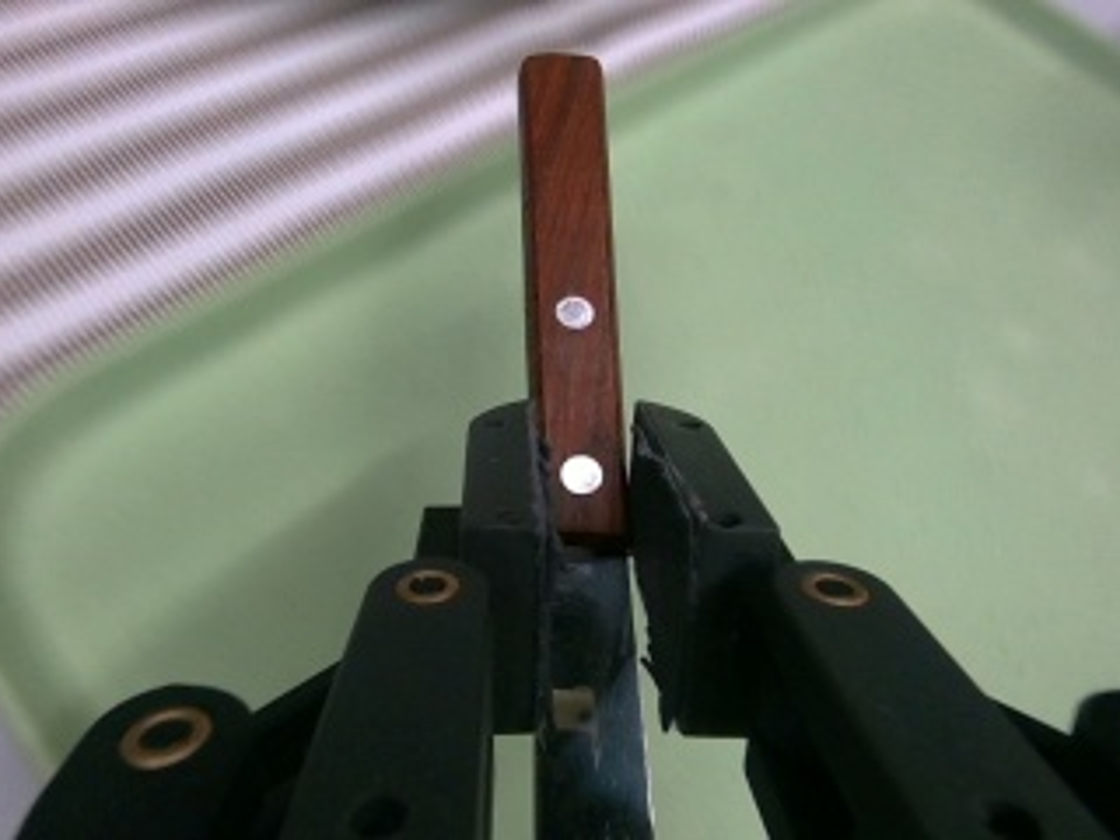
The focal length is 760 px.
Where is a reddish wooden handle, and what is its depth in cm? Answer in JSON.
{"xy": [561, 82], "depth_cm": 11.8}
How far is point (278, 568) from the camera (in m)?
0.138
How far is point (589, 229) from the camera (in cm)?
10.6
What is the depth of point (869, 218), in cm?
21.6
